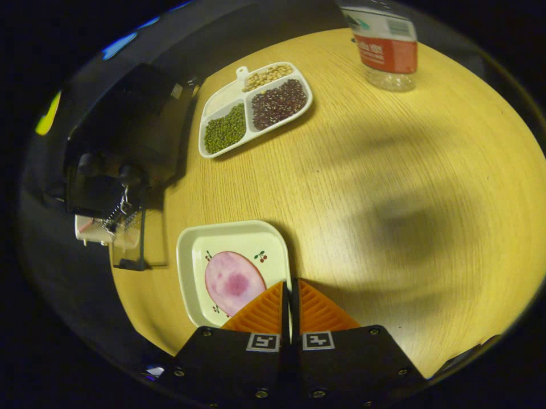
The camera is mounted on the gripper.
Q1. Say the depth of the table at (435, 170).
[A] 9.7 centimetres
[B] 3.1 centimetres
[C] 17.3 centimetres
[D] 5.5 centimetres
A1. A

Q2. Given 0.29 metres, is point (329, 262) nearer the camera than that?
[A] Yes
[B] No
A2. A

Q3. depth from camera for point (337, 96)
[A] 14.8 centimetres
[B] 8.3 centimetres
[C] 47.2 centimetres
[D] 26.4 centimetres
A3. A

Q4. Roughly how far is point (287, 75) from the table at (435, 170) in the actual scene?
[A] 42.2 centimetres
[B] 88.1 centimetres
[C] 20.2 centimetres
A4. C

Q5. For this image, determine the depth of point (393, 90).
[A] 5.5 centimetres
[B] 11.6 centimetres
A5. B

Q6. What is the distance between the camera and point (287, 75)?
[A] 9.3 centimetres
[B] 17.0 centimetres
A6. B

